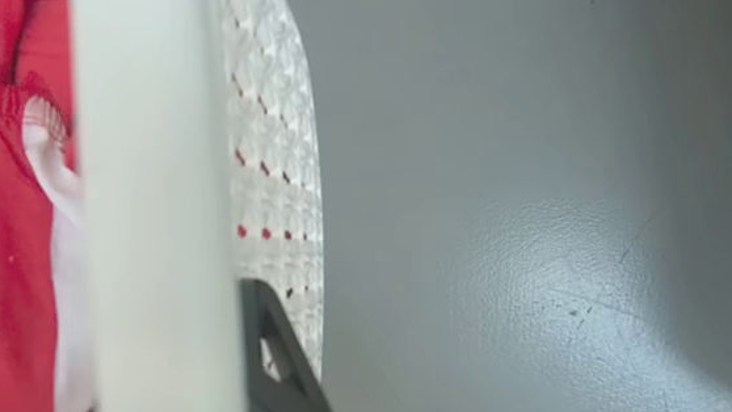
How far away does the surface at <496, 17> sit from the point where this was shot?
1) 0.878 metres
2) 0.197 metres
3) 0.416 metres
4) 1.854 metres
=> 2)
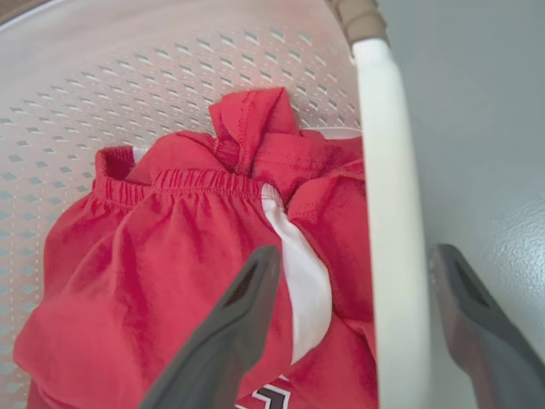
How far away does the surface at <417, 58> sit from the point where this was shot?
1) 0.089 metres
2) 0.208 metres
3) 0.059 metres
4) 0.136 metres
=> 2)
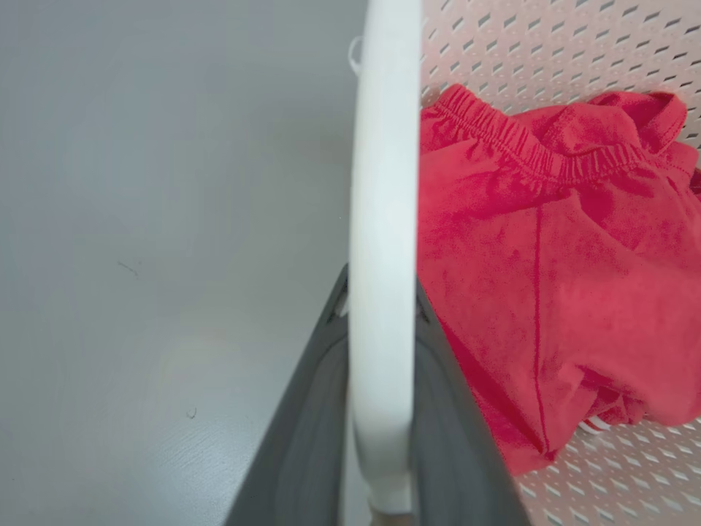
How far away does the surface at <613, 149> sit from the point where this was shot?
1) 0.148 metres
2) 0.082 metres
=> 1)
